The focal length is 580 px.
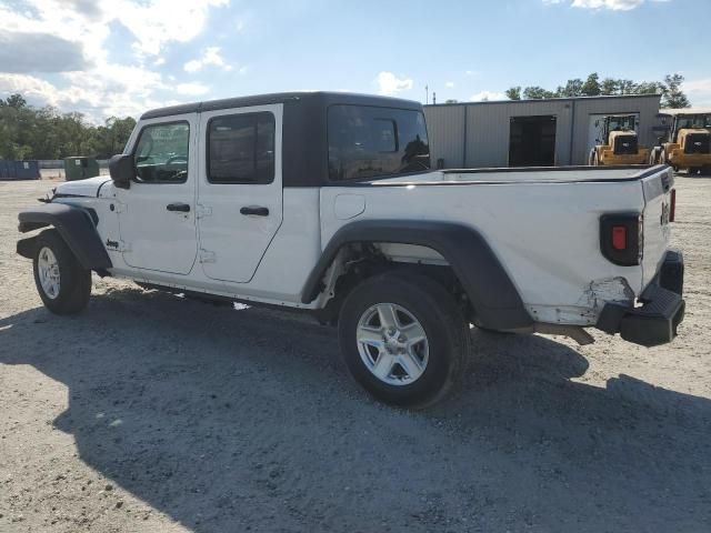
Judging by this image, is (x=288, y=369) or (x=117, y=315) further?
(x=117, y=315)

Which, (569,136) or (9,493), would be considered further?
(569,136)

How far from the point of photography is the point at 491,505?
8.89ft

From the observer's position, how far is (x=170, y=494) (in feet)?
9.32

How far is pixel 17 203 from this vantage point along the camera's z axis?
1898 cm

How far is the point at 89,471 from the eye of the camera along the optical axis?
3066 mm

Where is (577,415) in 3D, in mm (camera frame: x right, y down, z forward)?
(1370, 924, 3561)

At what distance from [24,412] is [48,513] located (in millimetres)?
1271

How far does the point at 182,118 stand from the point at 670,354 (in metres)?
4.26

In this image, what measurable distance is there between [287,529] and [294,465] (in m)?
0.51

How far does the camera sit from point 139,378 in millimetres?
4234

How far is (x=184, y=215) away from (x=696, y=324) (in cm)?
448

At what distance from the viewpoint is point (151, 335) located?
518 centimetres

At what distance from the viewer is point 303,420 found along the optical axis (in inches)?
140

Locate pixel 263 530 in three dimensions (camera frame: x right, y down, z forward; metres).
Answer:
(-0.41, 1.18, 2.57)

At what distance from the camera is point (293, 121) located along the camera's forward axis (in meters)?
3.91

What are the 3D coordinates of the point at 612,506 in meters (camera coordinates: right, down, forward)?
(1.19, 1.12, 2.67)

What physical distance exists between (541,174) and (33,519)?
162 inches

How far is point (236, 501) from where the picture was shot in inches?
109

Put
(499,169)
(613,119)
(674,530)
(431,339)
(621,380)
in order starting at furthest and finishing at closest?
(613,119)
(499,169)
(621,380)
(431,339)
(674,530)

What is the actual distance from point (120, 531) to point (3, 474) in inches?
36.6

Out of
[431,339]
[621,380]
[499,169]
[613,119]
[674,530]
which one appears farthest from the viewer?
[613,119]
